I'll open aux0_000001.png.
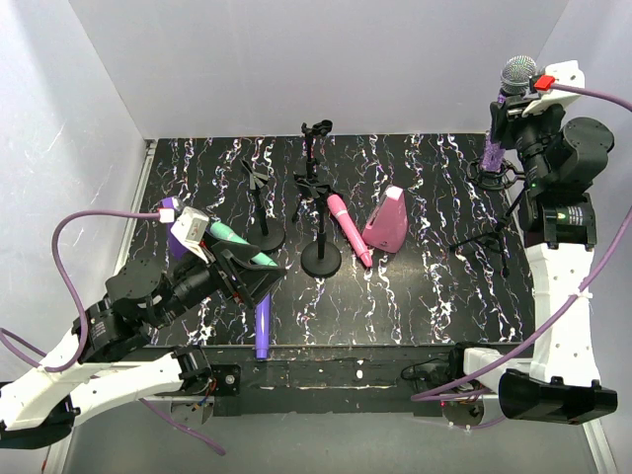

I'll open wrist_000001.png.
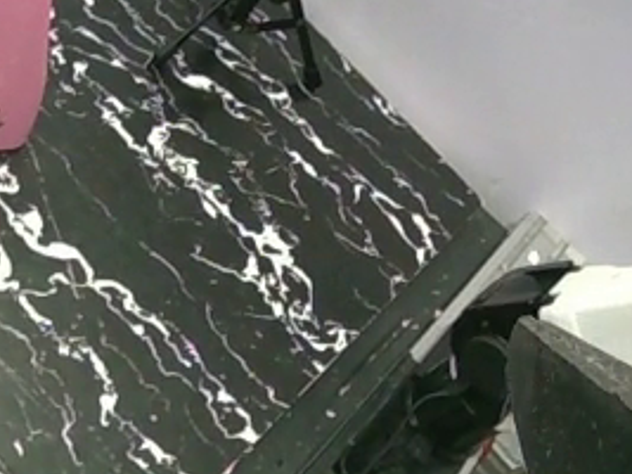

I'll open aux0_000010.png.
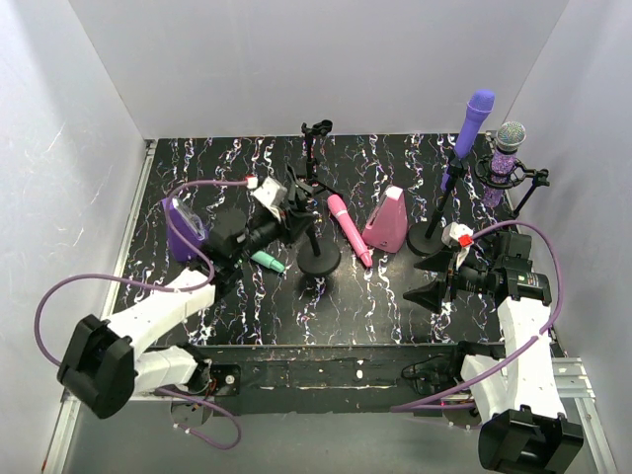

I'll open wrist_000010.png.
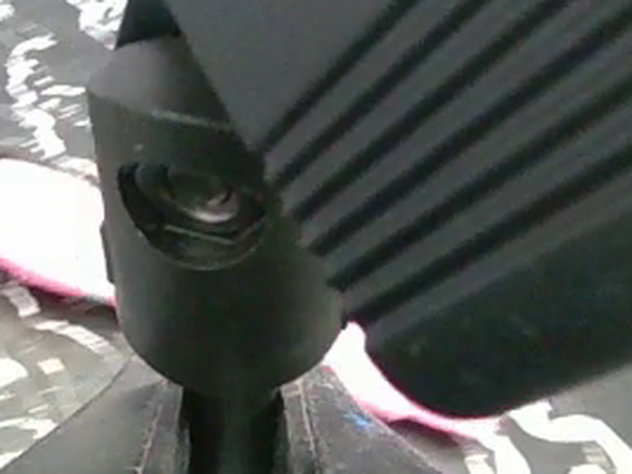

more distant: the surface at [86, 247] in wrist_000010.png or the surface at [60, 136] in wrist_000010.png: the surface at [60, 136] in wrist_000010.png
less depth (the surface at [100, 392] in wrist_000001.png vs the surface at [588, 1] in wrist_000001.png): the surface at [100, 392] in wrist_000001.png
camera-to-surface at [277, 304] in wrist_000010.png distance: 8.5 cm
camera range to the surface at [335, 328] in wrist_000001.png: 68.1 cm
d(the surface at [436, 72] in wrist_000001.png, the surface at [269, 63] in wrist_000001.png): 16.4 cm
